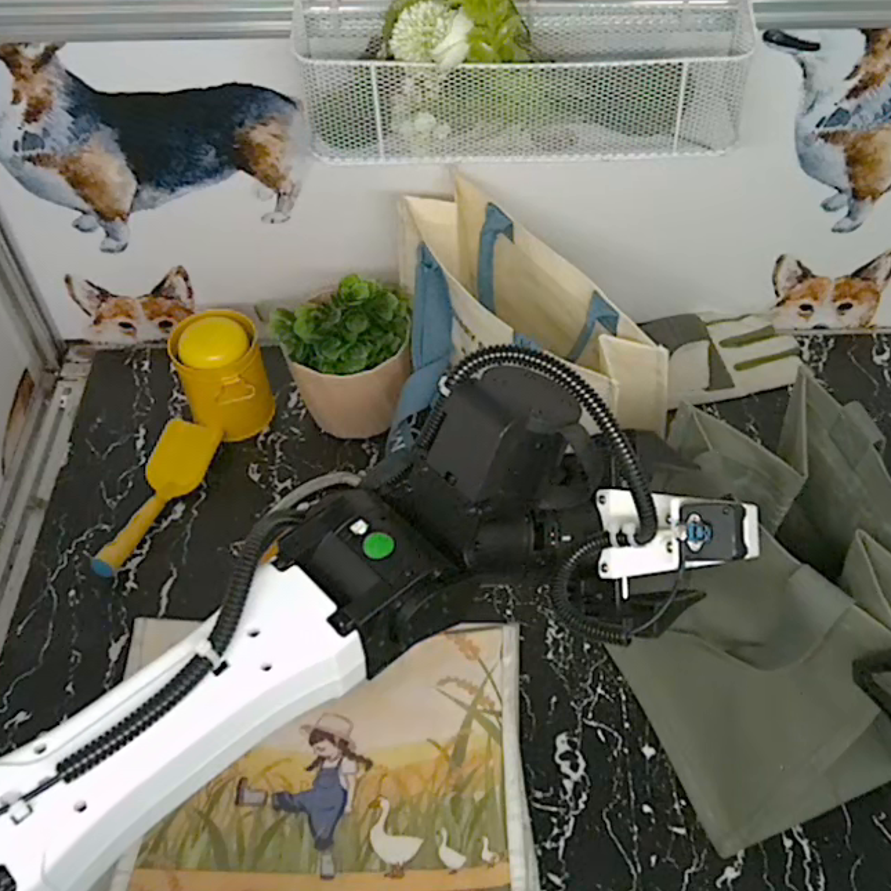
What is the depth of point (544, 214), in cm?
113.7
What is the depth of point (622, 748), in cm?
91.8
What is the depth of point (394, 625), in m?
0.504
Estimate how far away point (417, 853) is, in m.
0.822
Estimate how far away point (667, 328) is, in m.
1.242
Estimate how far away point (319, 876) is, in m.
0.812
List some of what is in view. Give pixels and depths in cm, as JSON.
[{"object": "yellow-handled canvas bag", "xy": [408, 803], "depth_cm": 85.0}, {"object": "green succulent plant", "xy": [359, 325], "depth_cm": 105.0}]
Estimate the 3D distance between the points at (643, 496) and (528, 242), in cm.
52.0
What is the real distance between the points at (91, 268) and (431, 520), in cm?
81.0
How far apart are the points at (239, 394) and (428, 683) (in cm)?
37.8
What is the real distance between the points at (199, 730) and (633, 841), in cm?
52.6
